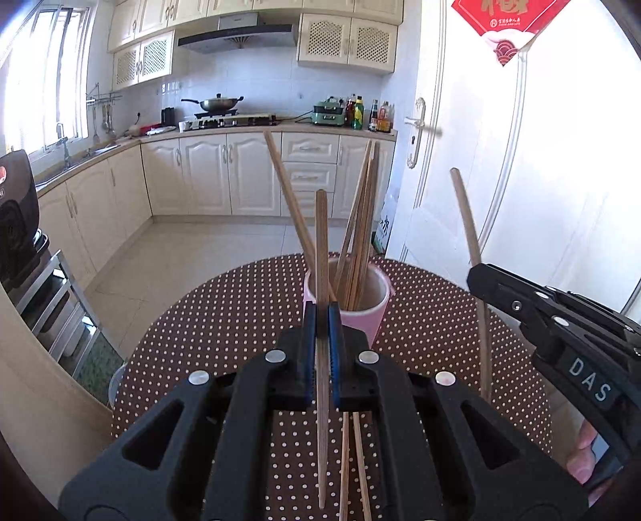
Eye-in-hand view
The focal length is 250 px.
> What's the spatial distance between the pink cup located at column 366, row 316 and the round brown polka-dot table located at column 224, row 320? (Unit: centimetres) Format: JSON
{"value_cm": 20.2}
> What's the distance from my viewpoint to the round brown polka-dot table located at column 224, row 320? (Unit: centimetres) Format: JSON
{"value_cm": 30.1}
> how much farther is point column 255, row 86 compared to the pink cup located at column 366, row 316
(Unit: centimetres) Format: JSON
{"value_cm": 154.2}
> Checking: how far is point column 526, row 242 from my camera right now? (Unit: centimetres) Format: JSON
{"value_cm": 36.2}
